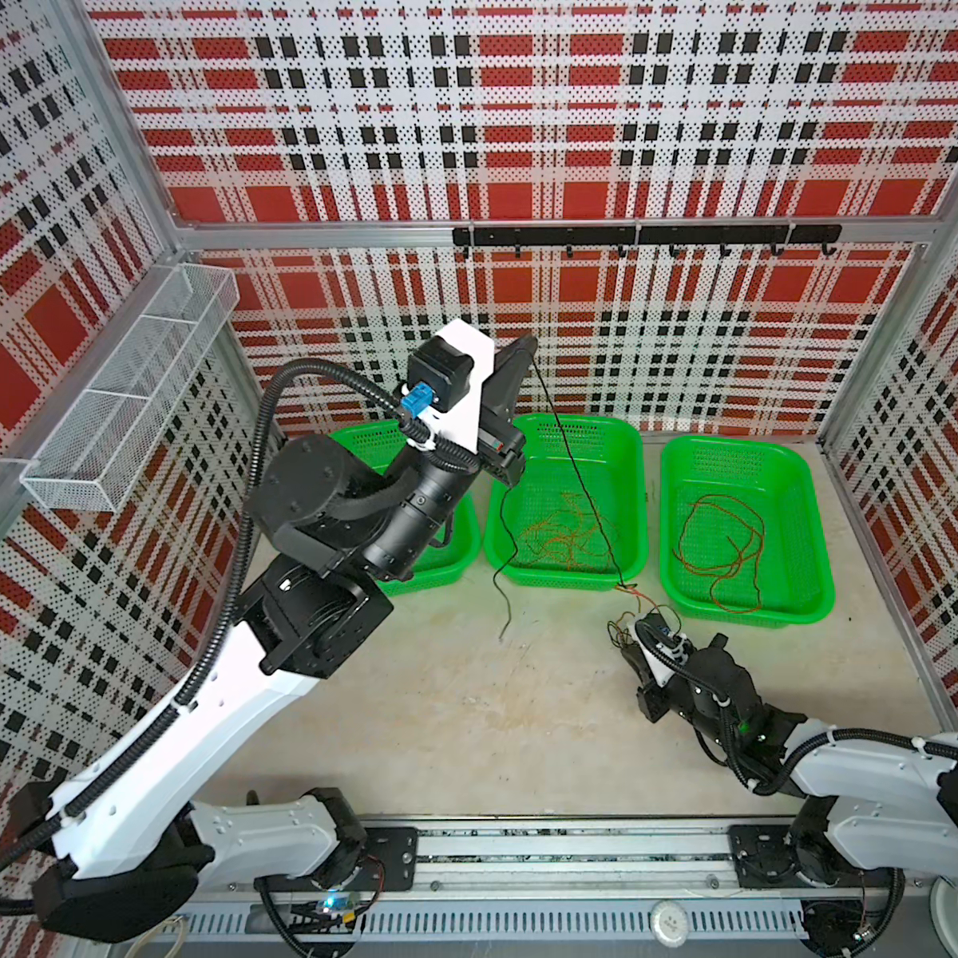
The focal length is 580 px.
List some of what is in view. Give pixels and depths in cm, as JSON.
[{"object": "black hook rail", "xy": [519, 239], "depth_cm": 89.7}]
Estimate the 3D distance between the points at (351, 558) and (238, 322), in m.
0.862
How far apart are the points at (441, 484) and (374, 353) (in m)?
0.789
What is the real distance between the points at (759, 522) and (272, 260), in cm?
96.1
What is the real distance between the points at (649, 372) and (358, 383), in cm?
91.6
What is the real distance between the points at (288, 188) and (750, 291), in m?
0.766
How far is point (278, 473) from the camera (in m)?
0.349
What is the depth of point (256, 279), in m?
0.987
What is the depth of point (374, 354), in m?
1.117
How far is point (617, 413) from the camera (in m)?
1.267
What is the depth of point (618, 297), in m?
1.032
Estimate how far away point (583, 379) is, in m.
1.193
